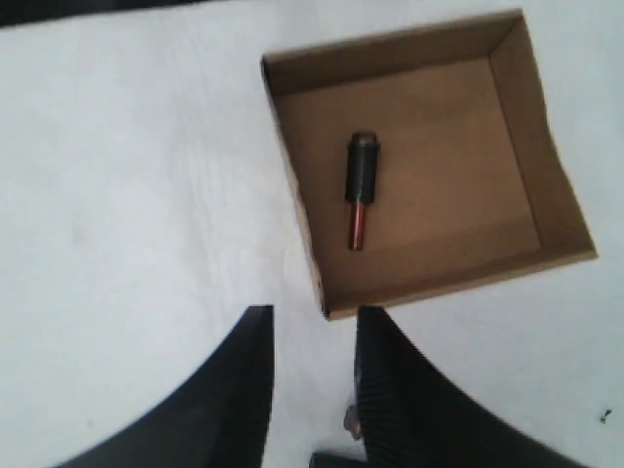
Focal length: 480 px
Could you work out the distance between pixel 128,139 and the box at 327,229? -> 14 centimetres
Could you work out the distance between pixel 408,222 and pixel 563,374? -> 14 centimetres
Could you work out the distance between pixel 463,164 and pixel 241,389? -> 28 centimetres
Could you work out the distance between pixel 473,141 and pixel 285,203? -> 14 centimetres
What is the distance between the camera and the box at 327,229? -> 31 centimetres
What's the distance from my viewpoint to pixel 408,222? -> 32 centimetres
